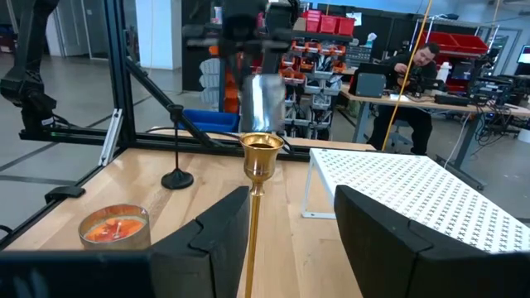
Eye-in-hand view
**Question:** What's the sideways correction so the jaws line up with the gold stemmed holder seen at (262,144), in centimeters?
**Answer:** 1.4 centimeters left.

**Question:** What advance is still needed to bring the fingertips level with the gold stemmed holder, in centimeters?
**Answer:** Around 8.9 centimeters.

